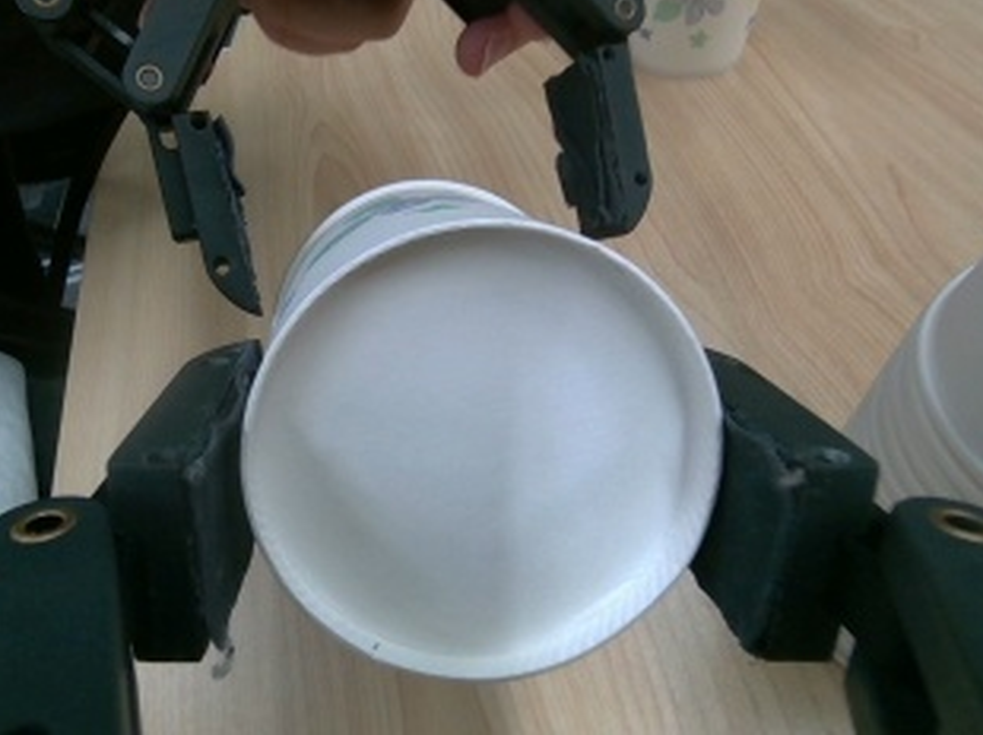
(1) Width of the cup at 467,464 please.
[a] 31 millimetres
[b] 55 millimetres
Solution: [b] 55 millimetres
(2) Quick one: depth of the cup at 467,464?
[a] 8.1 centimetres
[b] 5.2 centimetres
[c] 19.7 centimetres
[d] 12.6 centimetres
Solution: [a] 8.1 centimetres
